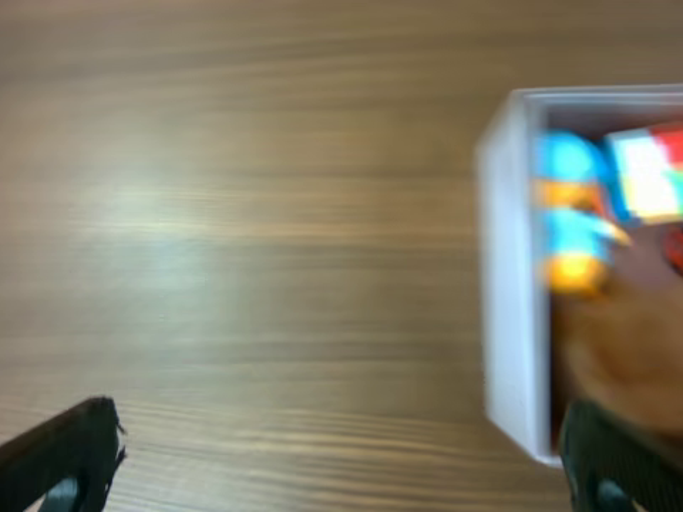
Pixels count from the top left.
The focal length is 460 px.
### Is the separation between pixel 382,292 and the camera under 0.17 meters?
no

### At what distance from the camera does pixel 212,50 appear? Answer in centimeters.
Around 35.7 centimeters.

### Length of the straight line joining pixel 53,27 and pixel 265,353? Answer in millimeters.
Close to 311 millimeters.

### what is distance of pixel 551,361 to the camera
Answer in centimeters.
28.8 centimeters from the camera.

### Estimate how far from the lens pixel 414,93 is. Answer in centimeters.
It's about 34.3 centimeters away.

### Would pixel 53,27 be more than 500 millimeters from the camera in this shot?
no

